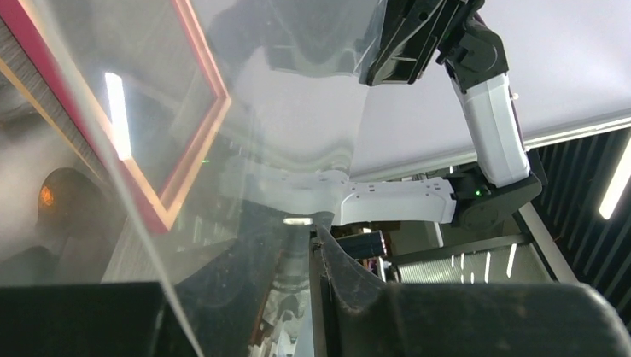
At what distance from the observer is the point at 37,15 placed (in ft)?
0.84

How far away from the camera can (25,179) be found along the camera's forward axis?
0.24 meters

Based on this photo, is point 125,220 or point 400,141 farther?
point 400,141

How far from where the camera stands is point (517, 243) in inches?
172.63

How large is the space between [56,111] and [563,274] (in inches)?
179.02

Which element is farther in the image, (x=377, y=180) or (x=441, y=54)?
(x=377, y=180)

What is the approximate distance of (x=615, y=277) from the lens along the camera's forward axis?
10.688ft

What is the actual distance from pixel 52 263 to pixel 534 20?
88.1 centimetres

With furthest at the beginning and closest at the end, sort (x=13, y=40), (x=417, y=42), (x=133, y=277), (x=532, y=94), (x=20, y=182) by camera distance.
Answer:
(x=532, y=94) → (x=417, y=42) → (x=133, y=277) → (x=13, y=40) → (x=20, y=182)

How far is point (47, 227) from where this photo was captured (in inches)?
9.59

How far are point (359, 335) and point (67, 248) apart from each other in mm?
283

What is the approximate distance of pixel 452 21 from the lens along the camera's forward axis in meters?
0.41

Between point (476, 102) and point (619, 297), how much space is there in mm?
3838

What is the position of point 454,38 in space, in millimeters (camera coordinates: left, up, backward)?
(-159, 160, -428)

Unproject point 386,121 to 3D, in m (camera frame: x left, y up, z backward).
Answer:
(-0.170, 0.137, -0.901)

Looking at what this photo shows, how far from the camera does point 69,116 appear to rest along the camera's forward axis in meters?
0.29

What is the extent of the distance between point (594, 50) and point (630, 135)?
8.346 feet

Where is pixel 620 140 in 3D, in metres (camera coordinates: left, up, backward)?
(-2.344, 0.292, -2.918)

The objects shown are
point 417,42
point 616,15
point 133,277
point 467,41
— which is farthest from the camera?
point 616,15

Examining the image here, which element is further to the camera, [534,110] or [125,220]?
[534,110]

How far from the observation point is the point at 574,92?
34.14 inches

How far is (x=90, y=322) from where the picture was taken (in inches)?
1.22

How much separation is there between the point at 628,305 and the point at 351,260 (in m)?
4.13
